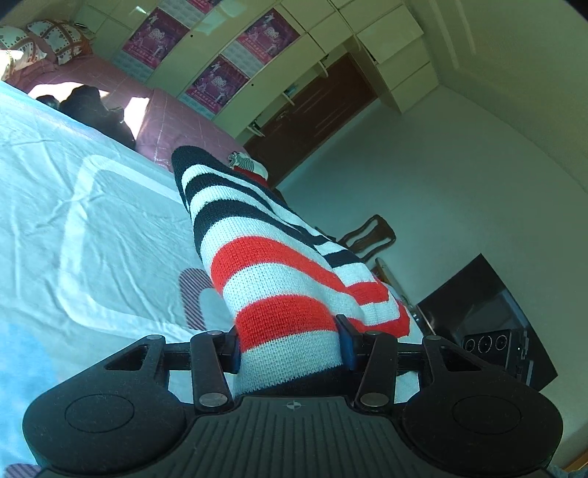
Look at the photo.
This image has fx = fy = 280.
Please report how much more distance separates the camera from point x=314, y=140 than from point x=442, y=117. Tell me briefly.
Roughly 0.86 meters farther from the camera.

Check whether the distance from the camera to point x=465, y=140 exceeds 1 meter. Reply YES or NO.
YES

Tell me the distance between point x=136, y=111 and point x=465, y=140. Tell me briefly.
That's roughly 3.13 meters.

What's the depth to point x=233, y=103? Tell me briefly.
Looks like 2.34 meters.

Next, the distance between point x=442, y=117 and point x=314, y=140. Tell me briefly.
Just about 1.76 meters.

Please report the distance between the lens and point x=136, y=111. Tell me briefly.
About 1.12 meters from the camera.

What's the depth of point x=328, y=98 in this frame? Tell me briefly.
Somewhere near 3.11 meters.

